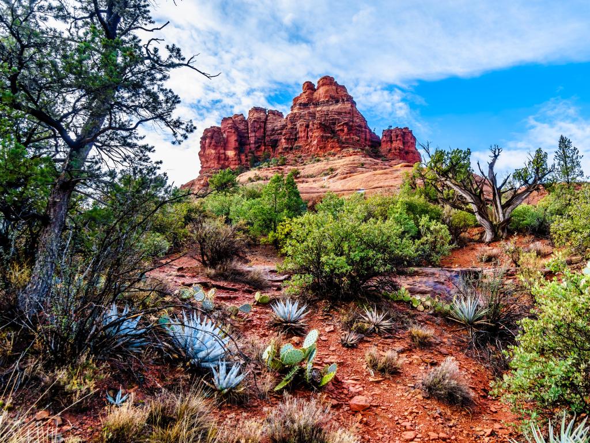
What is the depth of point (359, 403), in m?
3.510
